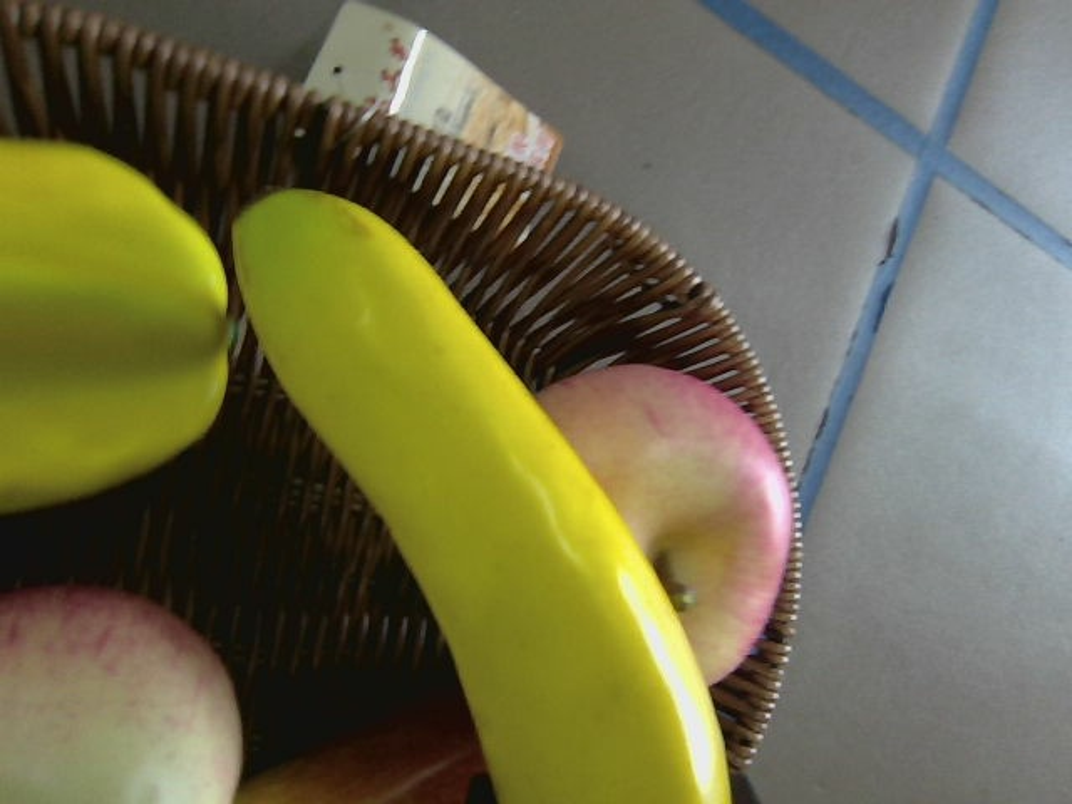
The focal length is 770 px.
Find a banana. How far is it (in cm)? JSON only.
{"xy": [590, 702], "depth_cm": 10.8}
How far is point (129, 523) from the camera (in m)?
0.19
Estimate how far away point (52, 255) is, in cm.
12.8
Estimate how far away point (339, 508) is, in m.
0.21
